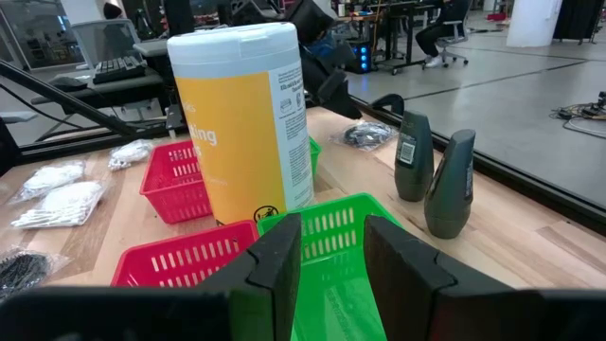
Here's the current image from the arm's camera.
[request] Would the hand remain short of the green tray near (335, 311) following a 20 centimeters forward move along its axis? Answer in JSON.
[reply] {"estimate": false}
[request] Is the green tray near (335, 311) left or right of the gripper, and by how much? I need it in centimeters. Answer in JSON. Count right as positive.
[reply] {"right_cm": 1.5}
